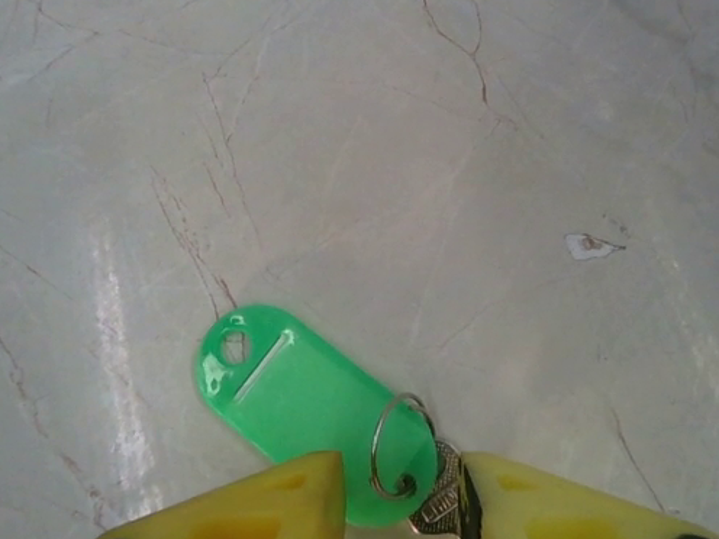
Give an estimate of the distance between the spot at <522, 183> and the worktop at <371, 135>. 3.2 cm
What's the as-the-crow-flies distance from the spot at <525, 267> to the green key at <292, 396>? 5.0 cm
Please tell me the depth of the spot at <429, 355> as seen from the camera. 10.6 cm
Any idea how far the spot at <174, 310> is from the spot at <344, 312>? 3.2 cm
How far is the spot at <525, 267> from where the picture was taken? 10.9 cm
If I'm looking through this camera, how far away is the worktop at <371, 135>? 11.8 cm
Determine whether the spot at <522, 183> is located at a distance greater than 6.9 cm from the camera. yes
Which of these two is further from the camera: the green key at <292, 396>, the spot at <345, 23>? the spot at <345, 23>
